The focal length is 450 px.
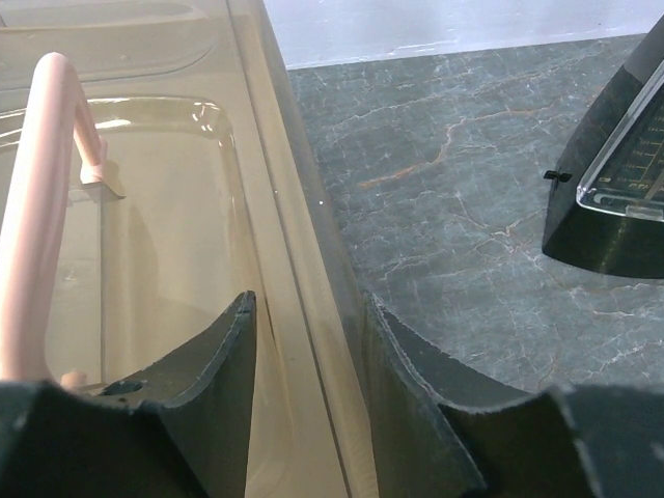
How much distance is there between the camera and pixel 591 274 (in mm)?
334

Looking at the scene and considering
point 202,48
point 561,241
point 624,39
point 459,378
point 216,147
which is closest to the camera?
point 459,378

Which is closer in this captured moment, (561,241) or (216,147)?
(216,147)

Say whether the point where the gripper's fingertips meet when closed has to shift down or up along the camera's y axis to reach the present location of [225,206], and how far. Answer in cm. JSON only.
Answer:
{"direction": "up", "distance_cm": 3.7}

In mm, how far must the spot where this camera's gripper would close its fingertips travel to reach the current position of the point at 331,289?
10

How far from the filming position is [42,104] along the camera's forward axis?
0.128m

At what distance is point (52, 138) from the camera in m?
0.124

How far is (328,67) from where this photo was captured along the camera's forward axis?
48.5 centimetres

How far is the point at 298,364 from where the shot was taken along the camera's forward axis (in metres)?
0.144

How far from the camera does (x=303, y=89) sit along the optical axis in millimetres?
477

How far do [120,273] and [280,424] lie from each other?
104 millimetres

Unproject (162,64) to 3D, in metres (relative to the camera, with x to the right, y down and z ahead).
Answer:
(-0.089, -0.096, 0.230)

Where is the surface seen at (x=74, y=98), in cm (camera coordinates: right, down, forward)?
(-8.3, -4.9, 14.1)

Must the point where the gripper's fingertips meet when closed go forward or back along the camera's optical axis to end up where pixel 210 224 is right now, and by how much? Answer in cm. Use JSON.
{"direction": "forward", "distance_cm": 5.0}

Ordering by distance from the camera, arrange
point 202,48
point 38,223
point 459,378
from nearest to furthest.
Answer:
1. point 459,378
2. point 38,223
3. point 202,48

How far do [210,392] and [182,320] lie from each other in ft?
0.381

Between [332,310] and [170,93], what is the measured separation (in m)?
0.143

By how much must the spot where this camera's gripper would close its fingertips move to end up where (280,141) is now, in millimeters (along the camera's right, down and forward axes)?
(-15, -63, 38)

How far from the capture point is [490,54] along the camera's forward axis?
450mm

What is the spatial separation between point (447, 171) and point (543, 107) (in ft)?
0.352

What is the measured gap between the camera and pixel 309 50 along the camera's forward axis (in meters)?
0.483

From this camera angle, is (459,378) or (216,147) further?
(216,147)

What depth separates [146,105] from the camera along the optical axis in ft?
0.722

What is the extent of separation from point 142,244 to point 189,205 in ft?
0.089

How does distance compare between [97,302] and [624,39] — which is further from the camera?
[624,39]

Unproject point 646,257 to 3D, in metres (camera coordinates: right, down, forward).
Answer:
(0.213, 0.006, 0.310)
